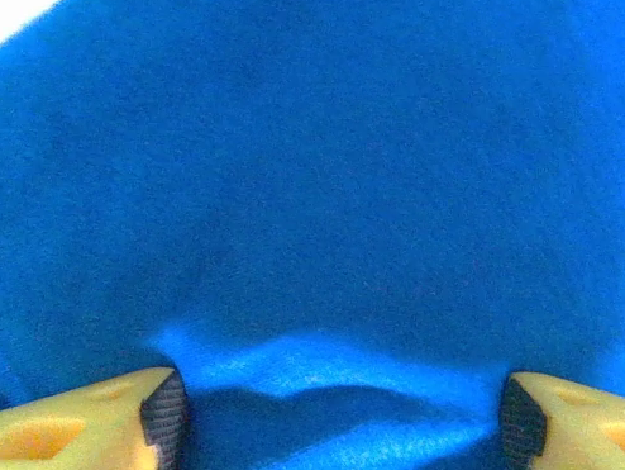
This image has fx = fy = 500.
Q: I want to know how far the spot at pixel (411,6) is from the camera. [centimetres]
A: ~6.5 cm
Q: dist the spot at pixel (562,184) to the spot at pixel (411,6), in centimetres?
A: ~3.4 cm
Q: closer one? the spot at pixel (526,22) / the spot at pixel (189,261)
A: the spot at pixel (526,22)
Q: Quick check: how far is the spot at pixel (168,134) from the spot at pixel (243,218), in centimetres?
A: ~1.7 cm
Q: The spot at pixel (526,22) to the spot at pixel (544,394), how far, in centimetres?
A: ~5.7 cm
Q: What's the camera depth reading for the spot at pixel (562,184), in centimetres?
A: ~7.2 cm
